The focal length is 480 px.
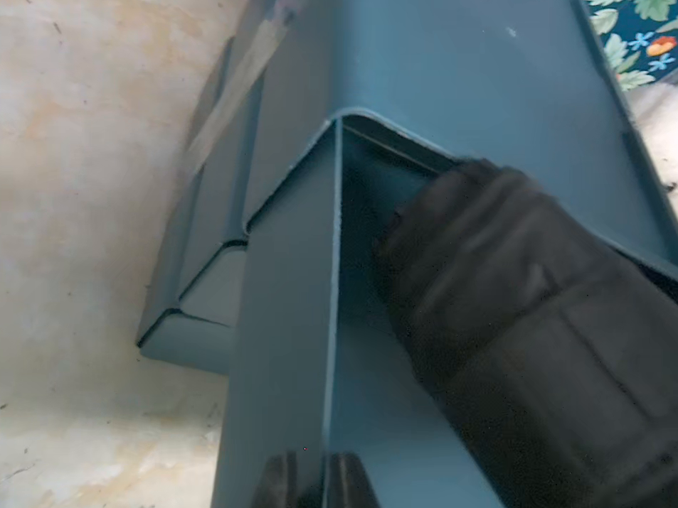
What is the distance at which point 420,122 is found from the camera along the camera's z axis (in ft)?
0.47

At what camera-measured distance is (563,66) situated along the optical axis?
0.25 metres

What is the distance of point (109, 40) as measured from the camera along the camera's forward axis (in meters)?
0.36

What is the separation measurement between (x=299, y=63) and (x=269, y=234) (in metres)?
0.06

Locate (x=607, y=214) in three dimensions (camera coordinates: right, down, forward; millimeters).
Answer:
(112, -16, 204)

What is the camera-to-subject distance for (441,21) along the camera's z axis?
7.27 inches

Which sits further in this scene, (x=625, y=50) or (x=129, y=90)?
(x=625, y=50)

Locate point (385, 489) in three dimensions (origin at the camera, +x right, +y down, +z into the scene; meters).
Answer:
(0.015, 0.073, 0.167)

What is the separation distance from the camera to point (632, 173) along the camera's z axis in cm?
23.9

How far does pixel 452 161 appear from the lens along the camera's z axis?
15.1 centimetres

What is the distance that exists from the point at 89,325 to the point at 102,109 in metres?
0.15

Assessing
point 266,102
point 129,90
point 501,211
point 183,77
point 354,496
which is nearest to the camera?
point 354,496

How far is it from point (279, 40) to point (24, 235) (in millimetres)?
189

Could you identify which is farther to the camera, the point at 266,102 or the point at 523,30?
the point at 523,30

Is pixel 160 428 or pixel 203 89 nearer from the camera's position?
pixel 160 428

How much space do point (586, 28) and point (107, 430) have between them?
0.35 meters

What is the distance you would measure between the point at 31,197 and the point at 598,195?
0.31m

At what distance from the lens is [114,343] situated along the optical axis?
28.0cm

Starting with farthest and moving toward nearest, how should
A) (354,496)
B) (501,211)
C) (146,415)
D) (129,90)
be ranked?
(129,90)
(146,415)
(501,211)
(354,496)

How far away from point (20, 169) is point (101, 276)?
0.08 m

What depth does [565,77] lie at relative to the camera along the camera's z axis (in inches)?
9.43

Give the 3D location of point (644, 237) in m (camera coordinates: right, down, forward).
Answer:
(0.132, -0.008, 0.213)

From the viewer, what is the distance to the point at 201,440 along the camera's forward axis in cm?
28.9
